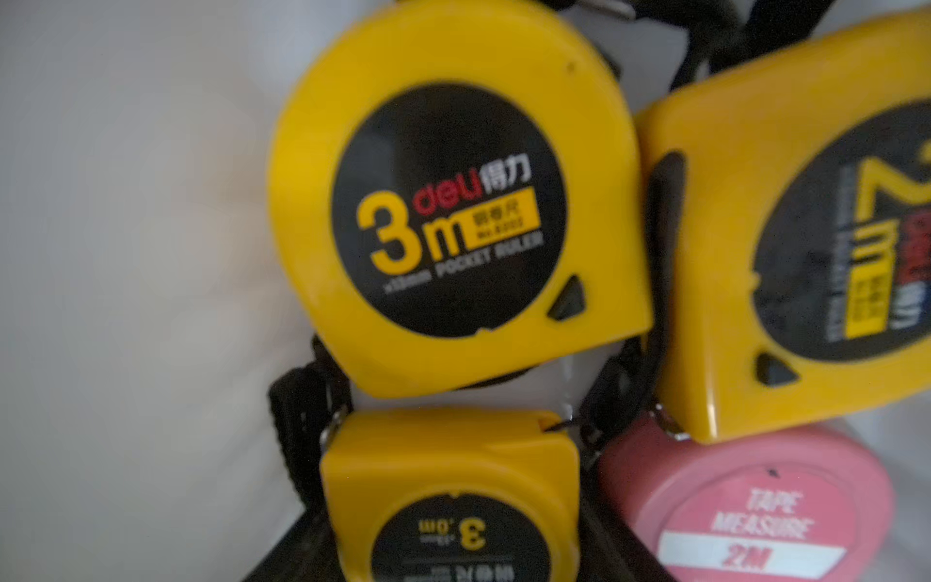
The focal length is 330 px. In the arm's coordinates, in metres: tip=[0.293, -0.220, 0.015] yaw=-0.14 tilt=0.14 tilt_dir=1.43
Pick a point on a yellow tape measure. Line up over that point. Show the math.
Yellow tape measure: pixel (449, 453)
Where the gripper would land: (460, 487)
Error right in the picture ≈ -0.002 m
Error up in the picture ≈ 0.029 m
Picture right, in the arm's axes = (cos(yaw), sin(yaw)) = (cos(-0.14), sin(-0.14)) = (0.990, -0.140)
Picture up, in the arm's axes = (-sin(yaw), cos(yaw)) = (0.140, 0.990)
Move = error right × picture right + error up × picture up = -0.002 × (0.990, -0.140) + 0.029 × (0.140, 0.990) = (0.002, 0.029) m
Goal = tip + move = (0.293, -0.220) + (0.002, 0.029) = (0.295, -0.191) m
Distance to move = √(0.002² + 0.029²) = 0.029 m
Lined up to begin with (within 0.02 m)? 0.029 ≥ 0.02, so no
